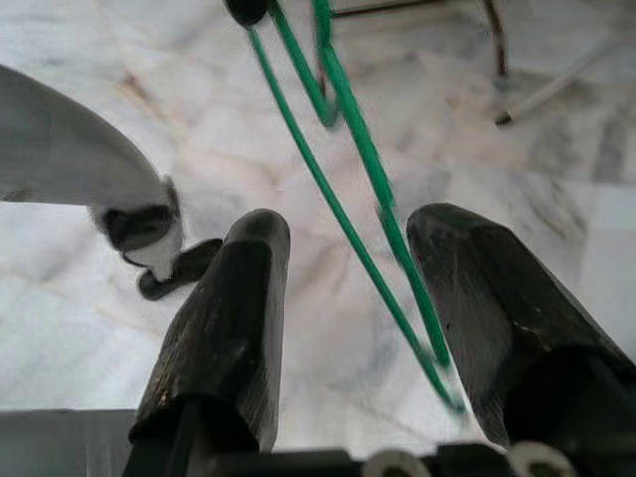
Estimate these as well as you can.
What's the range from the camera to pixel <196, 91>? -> 100.3 cm.
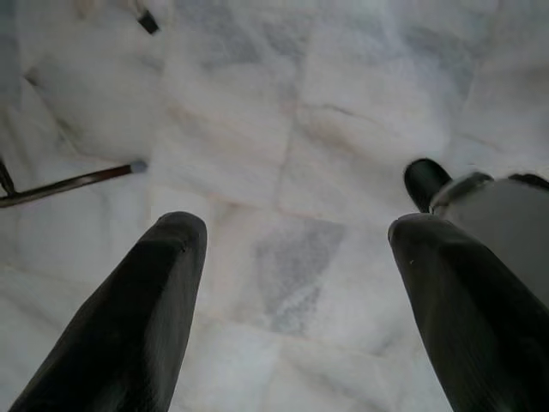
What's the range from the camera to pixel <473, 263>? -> 6.9 cm.
